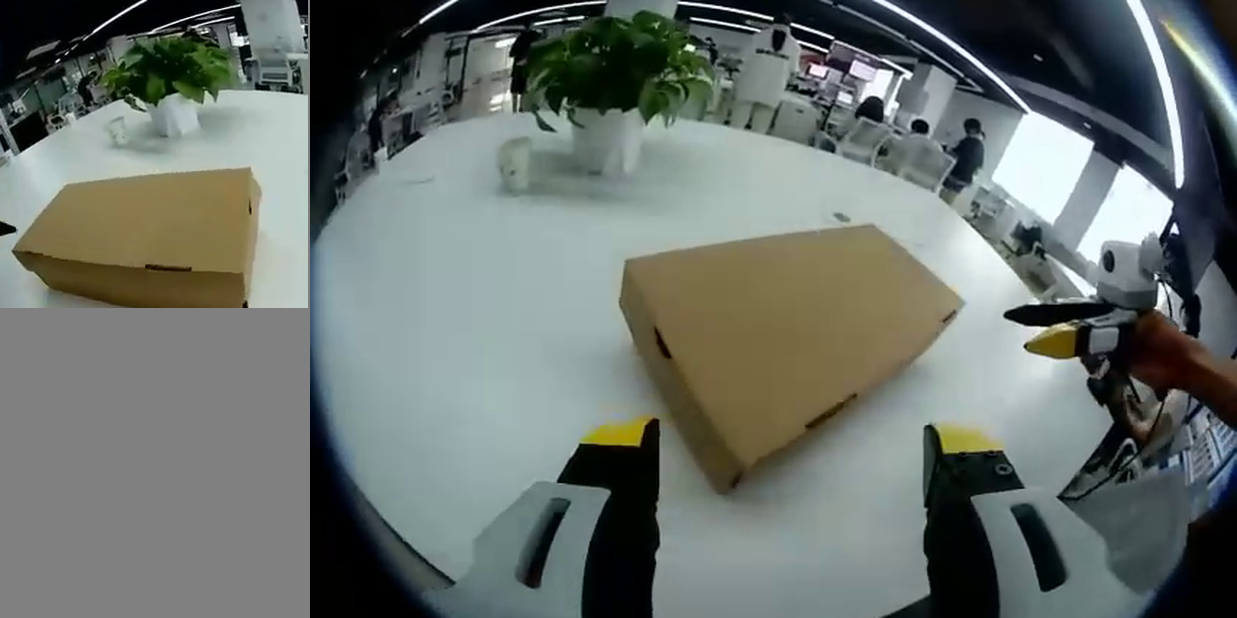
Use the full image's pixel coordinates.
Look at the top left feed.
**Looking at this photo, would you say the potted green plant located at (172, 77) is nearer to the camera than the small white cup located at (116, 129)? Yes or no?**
yes

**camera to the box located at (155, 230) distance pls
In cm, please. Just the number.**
22

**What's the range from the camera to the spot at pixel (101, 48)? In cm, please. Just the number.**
614

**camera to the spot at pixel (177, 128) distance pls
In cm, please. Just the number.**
70

